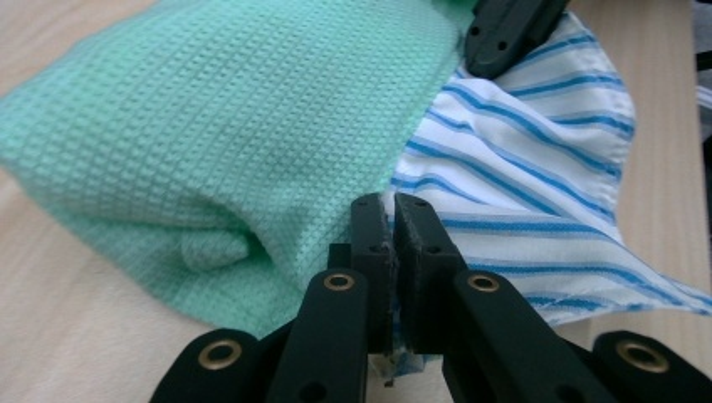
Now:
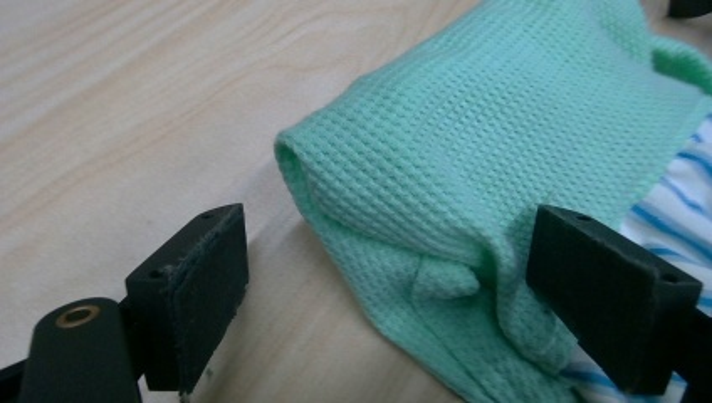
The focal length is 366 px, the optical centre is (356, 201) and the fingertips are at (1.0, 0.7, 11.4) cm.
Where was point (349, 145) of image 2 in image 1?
[43, 125]
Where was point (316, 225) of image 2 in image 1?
[56, 219]
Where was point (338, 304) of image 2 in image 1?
[117, 292]
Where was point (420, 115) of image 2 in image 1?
[132, 79]
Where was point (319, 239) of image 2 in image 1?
[66, 232]
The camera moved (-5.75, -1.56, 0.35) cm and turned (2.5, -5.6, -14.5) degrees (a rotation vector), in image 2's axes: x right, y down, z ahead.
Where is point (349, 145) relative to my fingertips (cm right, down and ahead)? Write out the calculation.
Same point in image 1: (43, 125)
Lens distortion: small
Without the rotation = (43, 125) rotated by (-2.5, 5.6, 14.5) degrees = (127, 81)
Shift in x = 127 − 349 = -222 px
Pixels from centre = 127 − 356 = -229 px
Depth = (focal length × move right − pixels from centre × move ahead) / shift = (366 × (-5.75) − (-229) × 0.35) / (-222) = (-2104.5 − (-80.15)) / (-222) = -2024.35 / (-222) = 9.1 cm
Right of the camera = (x − centre x) × depth / focal length = (349 − 356) × 9.1 / 366 = -0.2 cm
Down from the camera = (y − centre y) × depth / focal length = (145 − 201) × 9.1 / 366 = -1.4 cm
Offset = (right, down, depth) − fingertips = (-0.2, -1.4, 9.1) − (1.0, 0.7, 11.4) = (-1.2, -2.1, -2.3) cm
Between the fingers? no
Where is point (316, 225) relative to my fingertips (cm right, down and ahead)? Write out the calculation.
Same point in image 1: (56, 219)
Lens distortion: small
Without the rotation = (56, 219) rotated by (-2.5, 5.6, 14.5) degrees = (114, 167)
Shift in x = 114 − 316 = -202 px
Pixels from centre = 114 − 356 = -242 px
Depth = (focal length × move right − pixels from centre × move ahead) / shift = (366 × (-5.75) − (-242) × 0.35) / (-202) = (-2104.5 − (-84.7)) / (-202) = -2019.8 / (-202) = 10.0 cm
Right of the camera = (x − centre x) × depth / focal length = (316 − 356) × 10.0 / 366 = -1.1 cm
Down from the camera = (y − centre y) × depth / focal length = (225 − 201) × 10.0 / 366 = 0.7 cm
Offset = (right, down, depth) − fingertips = (-1.1, 0.7, 10.0) − (1.0, 0.7, 11.4) = (-2.1, 0.0, -1.4) cm
Between the fingers? maybe
